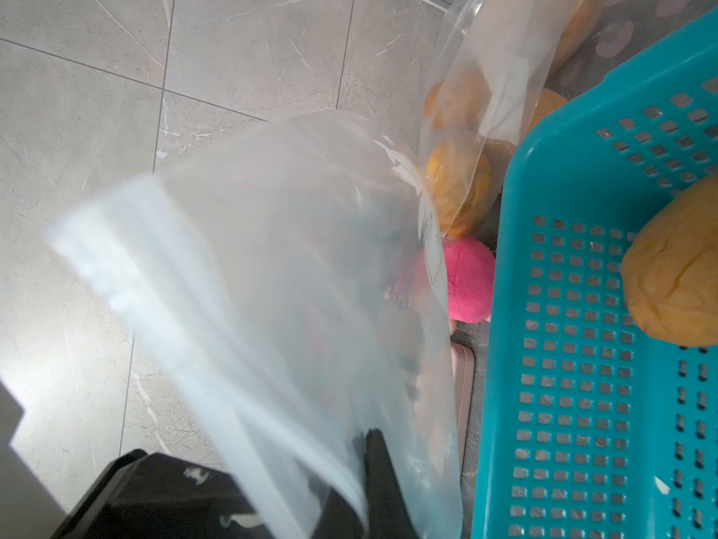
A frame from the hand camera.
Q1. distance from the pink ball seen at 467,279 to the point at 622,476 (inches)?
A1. 7.0 inches

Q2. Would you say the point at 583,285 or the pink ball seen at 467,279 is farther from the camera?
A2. the pink ball seen at 467,279

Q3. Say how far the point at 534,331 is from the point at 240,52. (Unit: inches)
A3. 20.9 inches

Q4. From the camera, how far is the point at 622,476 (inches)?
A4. 7.4 inches

